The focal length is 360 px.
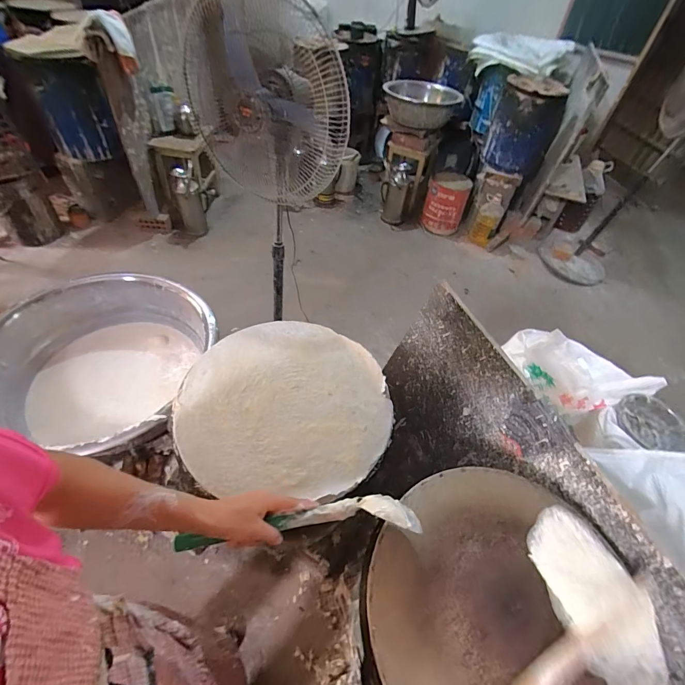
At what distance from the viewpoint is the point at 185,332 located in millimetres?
863

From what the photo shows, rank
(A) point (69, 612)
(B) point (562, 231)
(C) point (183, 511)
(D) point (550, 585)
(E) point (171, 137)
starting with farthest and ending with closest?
(B) point (562, 231) → (E) point (171, 137) → (D) point (550, 585) → (C) point (183, 511) → (A) point (69, 612)

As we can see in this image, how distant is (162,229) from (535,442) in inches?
68.60

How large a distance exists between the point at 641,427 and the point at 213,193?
81.96 inches

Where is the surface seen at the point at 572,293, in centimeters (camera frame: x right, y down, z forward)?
(121.5, -25.8, 191.7)

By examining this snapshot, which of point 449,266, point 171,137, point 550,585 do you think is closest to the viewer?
point 550,585

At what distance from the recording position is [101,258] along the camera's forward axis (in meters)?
1.497

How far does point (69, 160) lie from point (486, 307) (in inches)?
73.93

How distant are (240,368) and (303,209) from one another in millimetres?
1717

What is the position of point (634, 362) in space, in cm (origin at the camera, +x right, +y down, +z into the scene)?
(131.4, 9.2, 163.4)

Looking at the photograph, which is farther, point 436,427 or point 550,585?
point 436,427

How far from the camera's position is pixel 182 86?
1.264 meters

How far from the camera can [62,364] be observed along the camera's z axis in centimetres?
79.2

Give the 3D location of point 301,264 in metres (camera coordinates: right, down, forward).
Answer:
(-0.220, -0.420, 1.948)

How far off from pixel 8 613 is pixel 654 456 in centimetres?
102.5

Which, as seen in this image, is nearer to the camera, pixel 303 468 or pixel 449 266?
pixel 303 468

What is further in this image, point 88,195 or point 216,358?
point 88,195

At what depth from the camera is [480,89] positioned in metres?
2.008

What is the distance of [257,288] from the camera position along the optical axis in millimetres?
1697

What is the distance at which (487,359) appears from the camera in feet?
2.214

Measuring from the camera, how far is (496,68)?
1964 mm

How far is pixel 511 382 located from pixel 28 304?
37.13 inches

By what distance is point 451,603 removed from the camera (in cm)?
46.3
